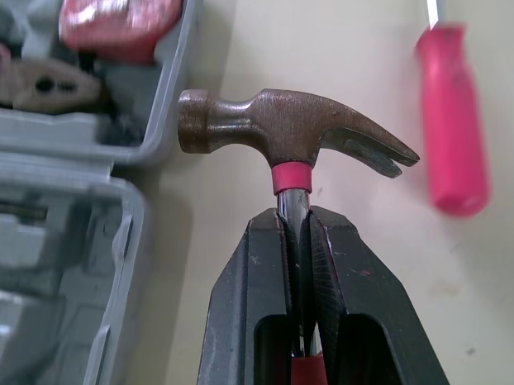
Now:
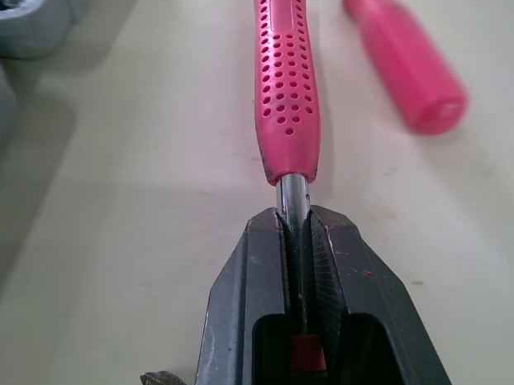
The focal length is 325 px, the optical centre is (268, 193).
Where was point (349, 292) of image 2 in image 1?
on the gripper
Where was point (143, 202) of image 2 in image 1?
hidden
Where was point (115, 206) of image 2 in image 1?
hidden
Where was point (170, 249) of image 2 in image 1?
hidden
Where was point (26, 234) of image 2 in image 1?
[177, 288]
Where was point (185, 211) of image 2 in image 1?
hidden
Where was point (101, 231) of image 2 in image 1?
hidden
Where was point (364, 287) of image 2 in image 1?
on the gripper
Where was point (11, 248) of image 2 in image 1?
[170, 299]
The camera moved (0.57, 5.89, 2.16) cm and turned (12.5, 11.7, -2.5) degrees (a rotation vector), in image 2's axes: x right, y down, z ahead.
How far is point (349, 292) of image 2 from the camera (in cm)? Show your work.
Match in image 1: it moves with the camera, so can't triangulate
Depth by eye ≈ 6.0 cm
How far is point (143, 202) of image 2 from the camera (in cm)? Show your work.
Match in image 1: hidden, so can't triangulate
Depth by eye ≈ 11.4 cm
